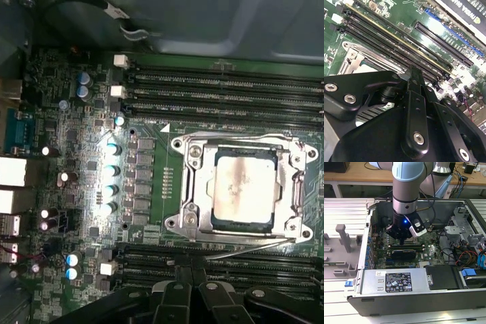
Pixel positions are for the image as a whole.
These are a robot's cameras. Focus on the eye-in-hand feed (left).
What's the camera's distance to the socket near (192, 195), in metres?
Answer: 0.184 m
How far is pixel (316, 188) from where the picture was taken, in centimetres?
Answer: 18.4 cm
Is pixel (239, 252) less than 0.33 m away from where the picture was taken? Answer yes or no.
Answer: yes
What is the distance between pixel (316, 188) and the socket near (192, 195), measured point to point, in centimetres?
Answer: 8.9 cm
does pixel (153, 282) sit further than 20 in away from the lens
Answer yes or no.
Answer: no
